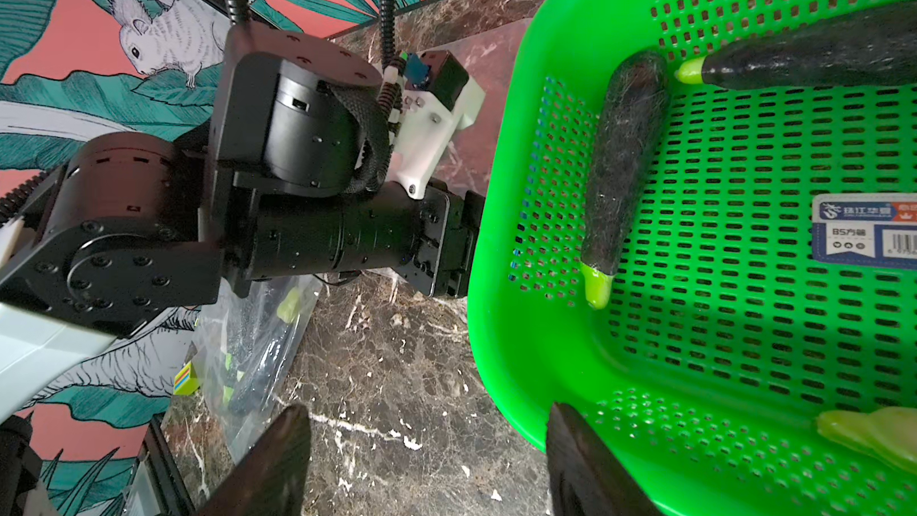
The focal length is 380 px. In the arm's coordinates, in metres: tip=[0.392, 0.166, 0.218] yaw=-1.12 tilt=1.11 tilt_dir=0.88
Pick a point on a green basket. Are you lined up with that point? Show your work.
Green basket: at (742, 336)
Going straight down, the gripper lands at: (603, 422)
Error right in the picture ~ 0.064 m
Error up in the picture ~ 0.040 m
Picture right, in the arm's axes = (cos(yaw), sin(yaw)) = (cos(-1.12), sin(-1.12)) = (0.436, -0.900)
Picture up, in the arm's axes = (-sin(yaw), cos(yaw)) = (0.900, 0.436)
Move = error right * picture right + error up * picture up = 0.064 * (0.436, -0.900) + 0.040 * (0.900, 0.436) = (0.064, -0.040) m
New position = tip + move = (0.392, 0.166) + (0.064, -0.040) = (0.456, 0.126) m
Length of the move = sqrt(0.064**2 + (-0.040)**2) = 0.075 m
Lined up (within 0.02 m)? 0.075 >= 0.02, so no
